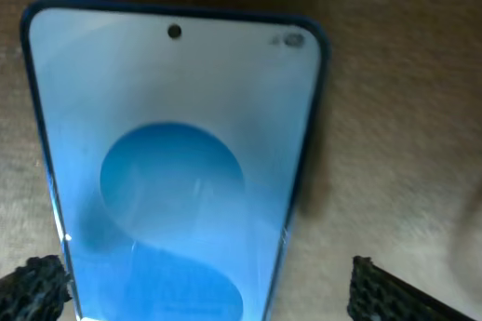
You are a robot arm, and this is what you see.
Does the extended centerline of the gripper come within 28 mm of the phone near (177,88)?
No.

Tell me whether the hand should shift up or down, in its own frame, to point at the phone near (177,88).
Up.

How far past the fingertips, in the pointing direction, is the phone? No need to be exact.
Around 13 mm.

